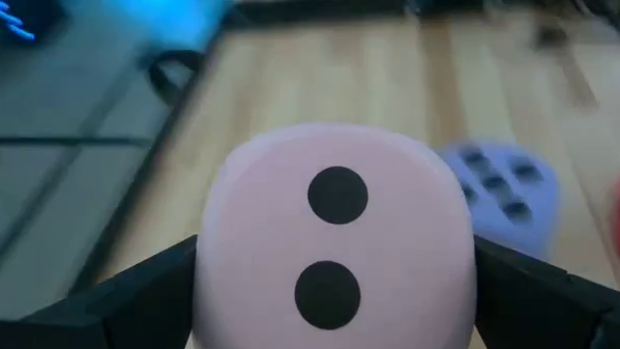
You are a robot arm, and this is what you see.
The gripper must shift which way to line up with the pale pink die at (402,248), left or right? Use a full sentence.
To line up with the pale pink die at (402,248), the gripper must shift right.
